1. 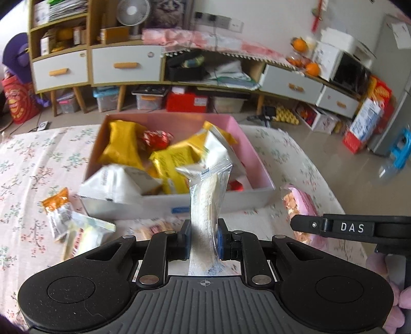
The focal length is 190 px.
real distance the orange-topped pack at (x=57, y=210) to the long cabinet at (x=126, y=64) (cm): 86.2
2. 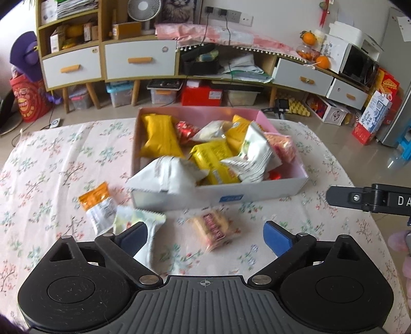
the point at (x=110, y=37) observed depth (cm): 70.2
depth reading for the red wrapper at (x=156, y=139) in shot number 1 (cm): 31.2
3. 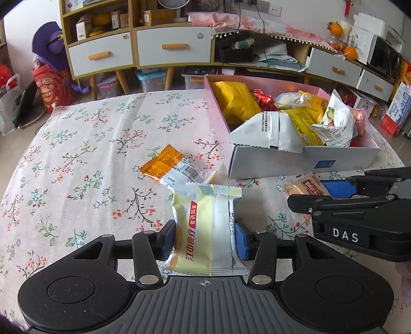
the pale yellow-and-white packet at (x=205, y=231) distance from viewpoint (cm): 14.1
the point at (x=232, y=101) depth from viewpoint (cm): 24.1
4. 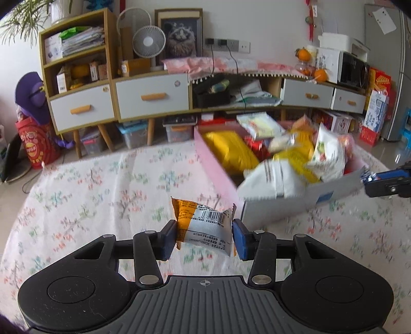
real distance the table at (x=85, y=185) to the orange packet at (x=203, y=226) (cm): 24.7
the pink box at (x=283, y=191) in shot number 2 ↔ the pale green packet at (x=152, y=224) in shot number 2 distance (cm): 19.5
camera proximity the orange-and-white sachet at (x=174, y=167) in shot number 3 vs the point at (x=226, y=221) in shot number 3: point at (x=226, y=221) in shot number 3
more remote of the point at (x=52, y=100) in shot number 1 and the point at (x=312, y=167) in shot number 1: point at (x=52, y=100) in shot number 1
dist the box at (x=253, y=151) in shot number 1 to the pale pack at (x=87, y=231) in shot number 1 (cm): 27.5
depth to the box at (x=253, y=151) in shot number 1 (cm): 31.3
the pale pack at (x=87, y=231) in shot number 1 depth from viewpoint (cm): 19.7
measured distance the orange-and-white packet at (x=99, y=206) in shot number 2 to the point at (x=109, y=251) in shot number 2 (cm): 18.3
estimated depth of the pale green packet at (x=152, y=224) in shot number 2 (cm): 22.3
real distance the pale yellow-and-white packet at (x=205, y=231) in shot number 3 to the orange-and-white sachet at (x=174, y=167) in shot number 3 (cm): 9.1
